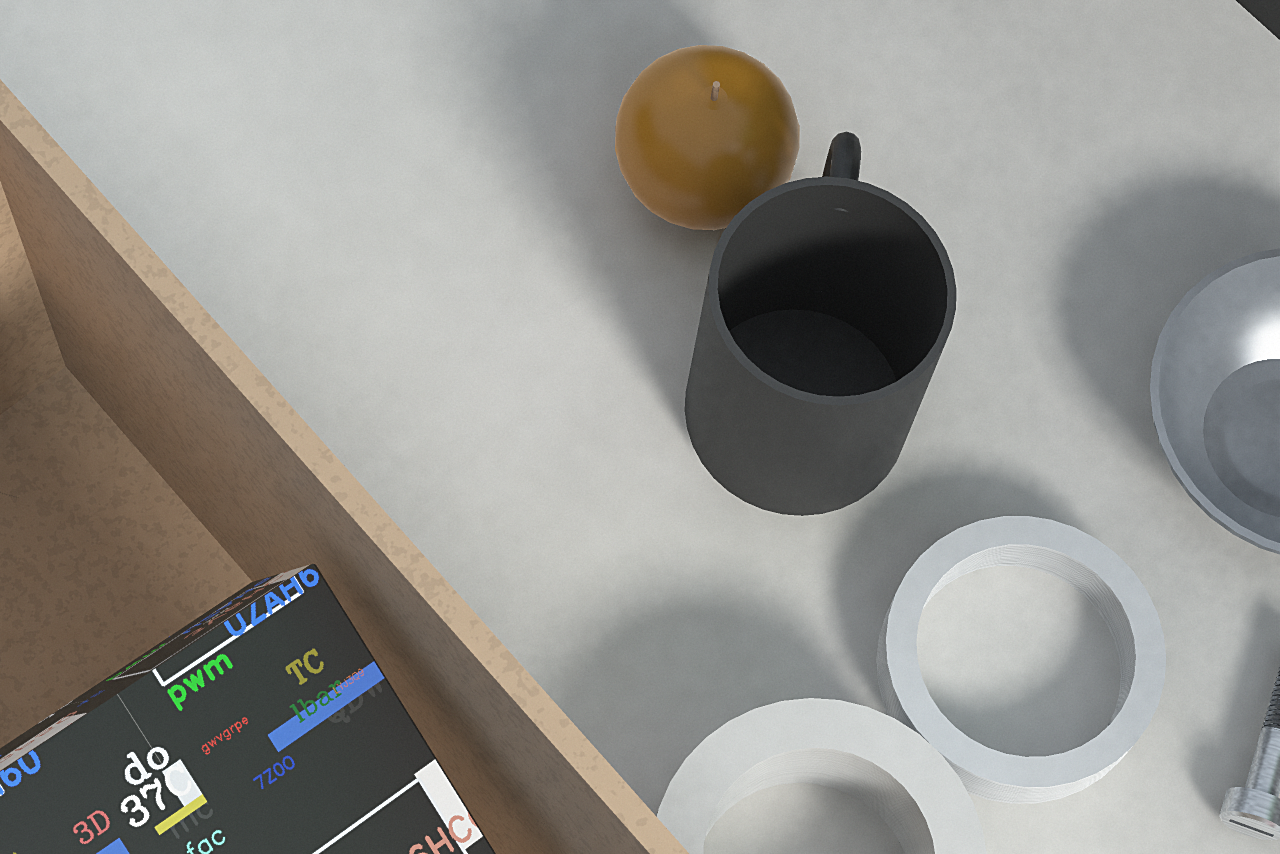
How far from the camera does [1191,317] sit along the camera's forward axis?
39.64 inches

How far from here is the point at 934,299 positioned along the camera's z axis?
37.13 inches

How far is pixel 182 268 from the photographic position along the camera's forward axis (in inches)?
40.37

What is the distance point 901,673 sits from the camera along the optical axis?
0.96 meters

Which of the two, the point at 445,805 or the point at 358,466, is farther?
the point at 358,466

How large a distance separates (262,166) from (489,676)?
346mm

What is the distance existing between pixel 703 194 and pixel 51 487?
0.25 m

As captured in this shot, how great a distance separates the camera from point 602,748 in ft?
3.18

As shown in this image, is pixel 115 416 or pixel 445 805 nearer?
pixel 445 805

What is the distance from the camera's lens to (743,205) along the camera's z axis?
1005 millimetres

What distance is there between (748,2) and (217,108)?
0.21 meters

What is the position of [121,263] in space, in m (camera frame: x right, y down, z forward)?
(-0.146, -0.046, 0.793)

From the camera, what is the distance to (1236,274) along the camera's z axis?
3.304 feet

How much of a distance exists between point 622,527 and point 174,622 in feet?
0.53

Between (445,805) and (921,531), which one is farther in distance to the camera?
(921,531)

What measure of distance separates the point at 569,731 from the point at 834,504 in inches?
10.78

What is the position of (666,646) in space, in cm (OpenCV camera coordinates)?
(0.9, 7.7, 98.5)

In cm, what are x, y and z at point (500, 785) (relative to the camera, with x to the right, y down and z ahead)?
(-4.2, 10.8, 84.8)

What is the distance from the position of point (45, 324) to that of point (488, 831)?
0.763 feet

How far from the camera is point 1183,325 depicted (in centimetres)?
100.5

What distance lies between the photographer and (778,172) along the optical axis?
100.5 centimetres
